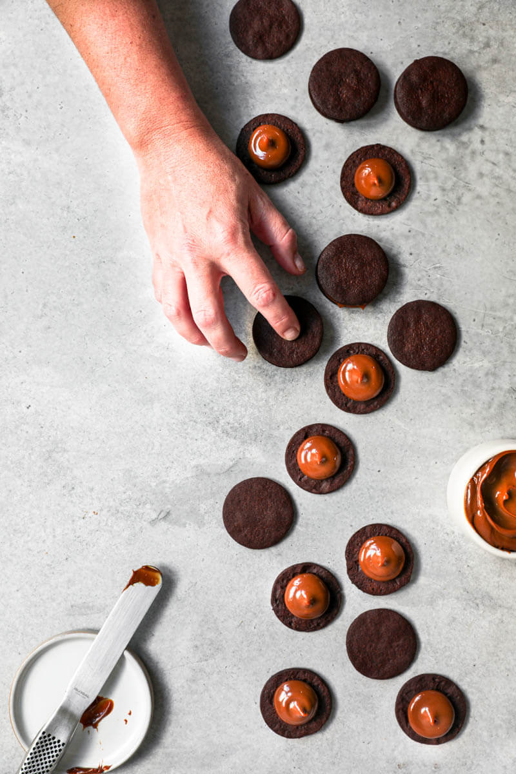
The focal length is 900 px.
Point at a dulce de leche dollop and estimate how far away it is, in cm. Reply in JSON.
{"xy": [306, 596], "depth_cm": 64.7}
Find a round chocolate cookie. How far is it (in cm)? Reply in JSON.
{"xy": [380, 643], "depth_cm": 65.9}
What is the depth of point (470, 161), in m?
0.669
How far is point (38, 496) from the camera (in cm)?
67.7
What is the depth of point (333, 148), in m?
0.668
